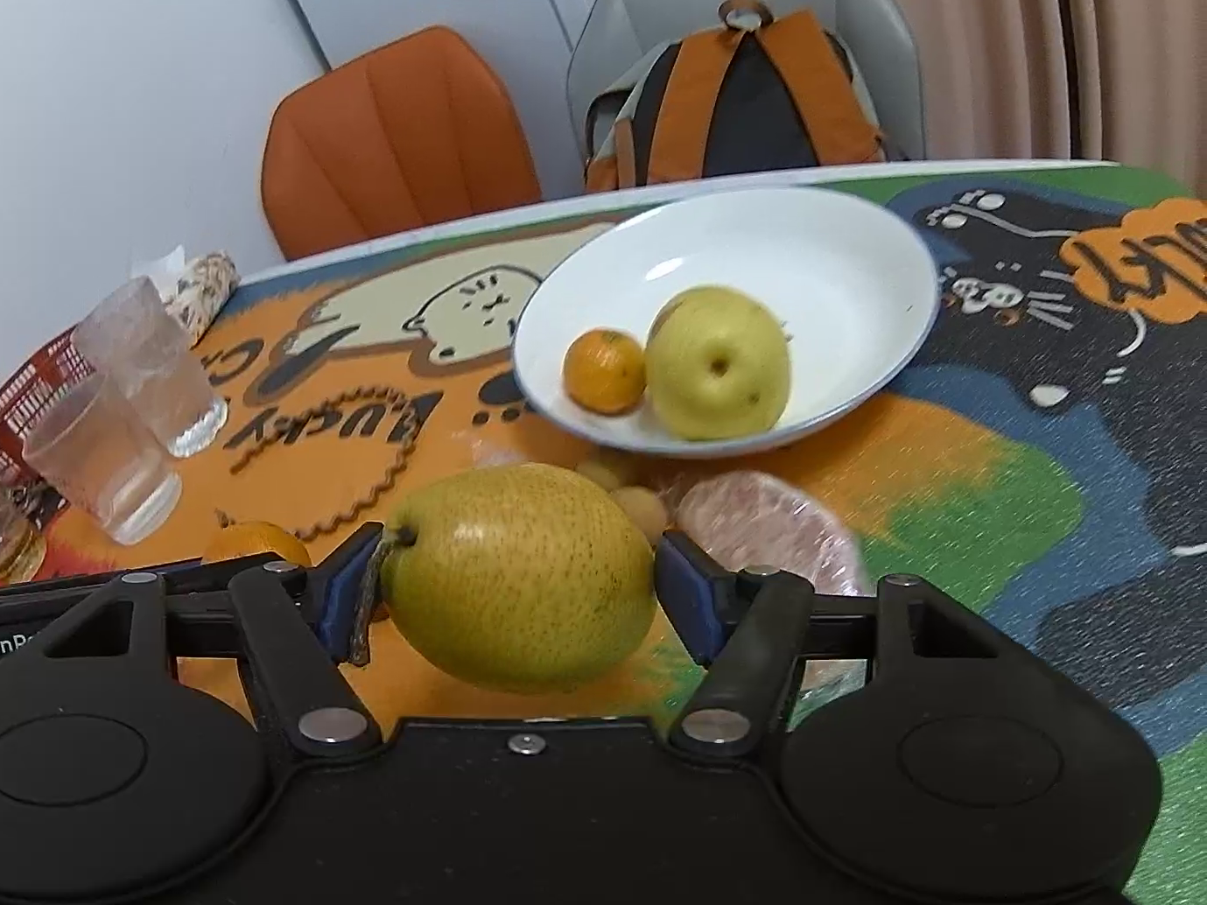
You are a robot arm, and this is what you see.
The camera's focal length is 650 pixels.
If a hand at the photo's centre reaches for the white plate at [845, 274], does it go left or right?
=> Right
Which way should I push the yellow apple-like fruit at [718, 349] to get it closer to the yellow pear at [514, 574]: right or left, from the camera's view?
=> Left
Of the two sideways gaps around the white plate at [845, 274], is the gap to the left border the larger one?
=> Yes
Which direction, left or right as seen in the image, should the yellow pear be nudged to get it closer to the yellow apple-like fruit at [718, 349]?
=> Right
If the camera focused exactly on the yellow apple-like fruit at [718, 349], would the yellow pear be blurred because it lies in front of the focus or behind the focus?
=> In front of the focus
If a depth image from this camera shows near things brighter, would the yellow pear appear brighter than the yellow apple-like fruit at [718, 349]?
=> Yes
